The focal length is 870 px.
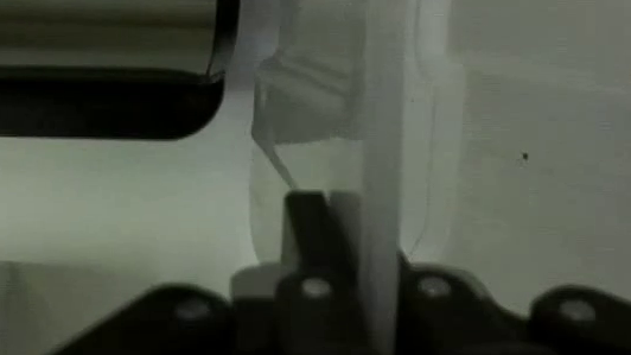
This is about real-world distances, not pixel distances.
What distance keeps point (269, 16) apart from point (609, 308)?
444 millimetres

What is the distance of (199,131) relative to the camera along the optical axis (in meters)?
0.550

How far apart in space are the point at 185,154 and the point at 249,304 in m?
0.422

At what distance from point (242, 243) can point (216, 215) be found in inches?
0.96

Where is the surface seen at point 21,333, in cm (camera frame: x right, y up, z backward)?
(-18.3, -9.8, -52.7)

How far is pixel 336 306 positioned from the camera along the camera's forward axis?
12.6cm

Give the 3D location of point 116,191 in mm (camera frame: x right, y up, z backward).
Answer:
(-126, -9, -540)

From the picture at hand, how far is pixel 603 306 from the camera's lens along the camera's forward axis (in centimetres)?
12.9

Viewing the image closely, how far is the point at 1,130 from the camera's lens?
0.524 m

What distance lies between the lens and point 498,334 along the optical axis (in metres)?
0.123

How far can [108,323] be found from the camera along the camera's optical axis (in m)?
0.115

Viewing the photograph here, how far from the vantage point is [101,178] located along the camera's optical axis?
539 millimetres

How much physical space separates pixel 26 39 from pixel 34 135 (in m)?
0.182

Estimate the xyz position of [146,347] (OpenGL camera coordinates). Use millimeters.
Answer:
(-22, -22, -110)

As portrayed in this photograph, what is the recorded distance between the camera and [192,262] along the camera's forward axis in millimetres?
545

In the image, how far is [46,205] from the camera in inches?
20.99

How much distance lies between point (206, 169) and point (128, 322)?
1.434 ft
